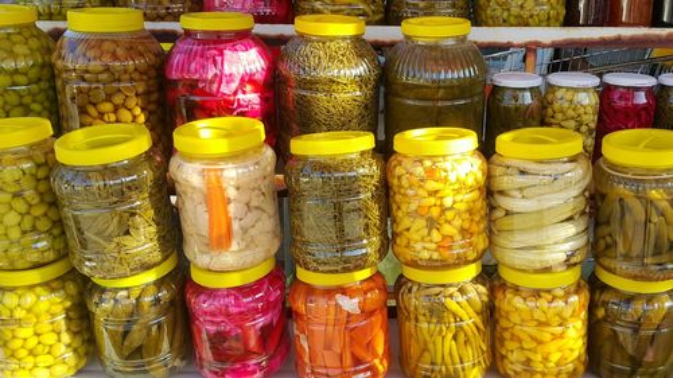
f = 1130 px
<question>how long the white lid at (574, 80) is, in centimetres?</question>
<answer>Roughly 8.9 cm</answer>
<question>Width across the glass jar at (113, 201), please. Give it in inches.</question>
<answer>Roughly 6.9 in</answer>
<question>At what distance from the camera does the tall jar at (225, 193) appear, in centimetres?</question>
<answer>Roughly 179.2 cm</answer>
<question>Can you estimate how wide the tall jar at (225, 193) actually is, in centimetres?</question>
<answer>Roughly 15.5 cm</answer>
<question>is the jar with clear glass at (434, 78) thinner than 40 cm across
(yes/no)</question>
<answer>Yes</answer>
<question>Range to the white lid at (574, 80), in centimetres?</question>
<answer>Roughly 191.6 cm</answer>
